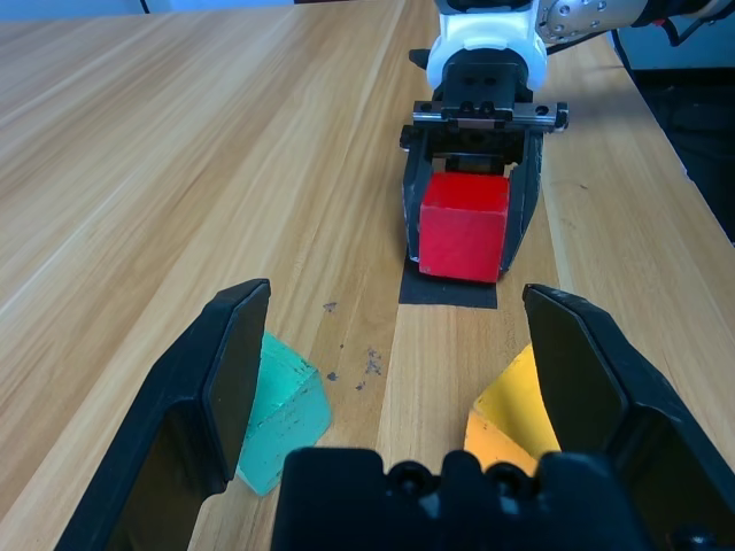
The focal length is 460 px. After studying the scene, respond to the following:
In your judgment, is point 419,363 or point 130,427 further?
point 419,363

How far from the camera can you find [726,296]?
0.699ft

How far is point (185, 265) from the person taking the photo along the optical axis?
0.268 m

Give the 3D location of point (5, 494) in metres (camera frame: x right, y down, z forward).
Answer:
(-0.143, 0.085, 0.176)

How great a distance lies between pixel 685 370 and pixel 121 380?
0.825 feet

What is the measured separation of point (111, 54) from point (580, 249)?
645 millimetres

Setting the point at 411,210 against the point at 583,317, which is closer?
the point at 583,317

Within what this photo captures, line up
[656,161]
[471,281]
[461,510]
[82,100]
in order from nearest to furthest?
1. [461,510]
2. [471,281]
3. [656,161]
4. [82,100]

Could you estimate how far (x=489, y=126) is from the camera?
0.760ft

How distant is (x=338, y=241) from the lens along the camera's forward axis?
0.272m

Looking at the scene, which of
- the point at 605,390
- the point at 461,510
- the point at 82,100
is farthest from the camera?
the point at 82,100

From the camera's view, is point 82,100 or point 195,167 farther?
point 82,100

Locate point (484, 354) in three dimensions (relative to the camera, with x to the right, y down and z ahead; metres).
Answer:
(0.053, 0.034, 0.204)

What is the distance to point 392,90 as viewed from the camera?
16.72 inches

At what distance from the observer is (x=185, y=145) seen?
0.383 meters

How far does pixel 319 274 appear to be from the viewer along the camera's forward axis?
25.3cm

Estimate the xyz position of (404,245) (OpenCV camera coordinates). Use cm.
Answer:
(2.2, -2.0, 26.5)

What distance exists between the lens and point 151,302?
0.248 metres

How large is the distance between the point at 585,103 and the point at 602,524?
0.389 metres

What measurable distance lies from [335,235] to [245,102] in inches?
9.32

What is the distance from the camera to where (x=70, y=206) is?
0.328m

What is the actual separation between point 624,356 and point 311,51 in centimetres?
53.5

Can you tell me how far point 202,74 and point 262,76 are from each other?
7.9 cm
